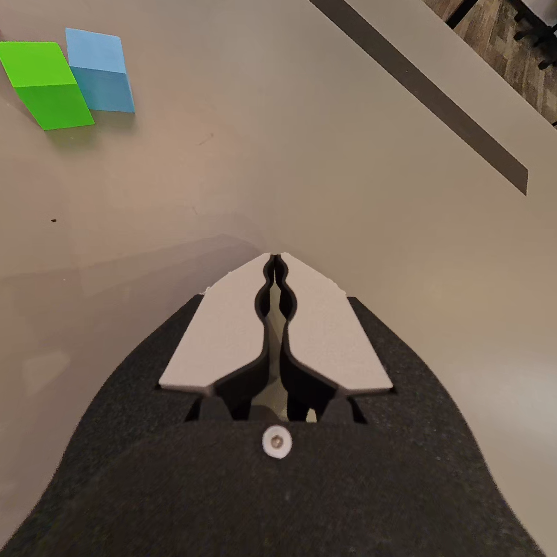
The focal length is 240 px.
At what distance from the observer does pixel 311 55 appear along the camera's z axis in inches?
8.69

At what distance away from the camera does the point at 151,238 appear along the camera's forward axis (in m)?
0.14

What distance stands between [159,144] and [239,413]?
167 millimetres

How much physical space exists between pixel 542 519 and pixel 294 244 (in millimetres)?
269

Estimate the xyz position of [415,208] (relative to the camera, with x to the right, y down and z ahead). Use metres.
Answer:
(0.123, -0.063, 0.218)

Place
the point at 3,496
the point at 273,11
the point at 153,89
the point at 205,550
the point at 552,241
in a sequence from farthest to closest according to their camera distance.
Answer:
1. the point at 552,241
2. the point at 273,11
3. the point at 153,89
4. the point at 3,496
5. the point at 205,550

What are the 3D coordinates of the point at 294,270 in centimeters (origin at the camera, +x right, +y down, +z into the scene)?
(0.7, -0.4, 11.0)

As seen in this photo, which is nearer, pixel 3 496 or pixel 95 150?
pixel 3 496

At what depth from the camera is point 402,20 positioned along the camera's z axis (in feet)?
0.96

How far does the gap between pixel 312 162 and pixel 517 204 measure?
0.26m

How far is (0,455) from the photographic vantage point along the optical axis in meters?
0.10

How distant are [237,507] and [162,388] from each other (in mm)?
33

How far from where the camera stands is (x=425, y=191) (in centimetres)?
22.8

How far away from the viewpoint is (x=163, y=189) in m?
0.14

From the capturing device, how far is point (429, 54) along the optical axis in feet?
0.96

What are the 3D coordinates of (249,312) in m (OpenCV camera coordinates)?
(-0.011, 0.012, 0.086)

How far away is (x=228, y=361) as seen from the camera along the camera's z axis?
0.229 ft

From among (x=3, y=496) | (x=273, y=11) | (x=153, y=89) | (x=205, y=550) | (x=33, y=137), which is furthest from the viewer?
(x=273, y=11)

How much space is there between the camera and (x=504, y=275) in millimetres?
237

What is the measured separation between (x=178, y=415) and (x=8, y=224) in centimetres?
13.4

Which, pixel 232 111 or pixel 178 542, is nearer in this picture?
pixel 178 542

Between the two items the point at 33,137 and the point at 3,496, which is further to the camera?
the point at 33,137

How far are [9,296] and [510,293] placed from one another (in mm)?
365
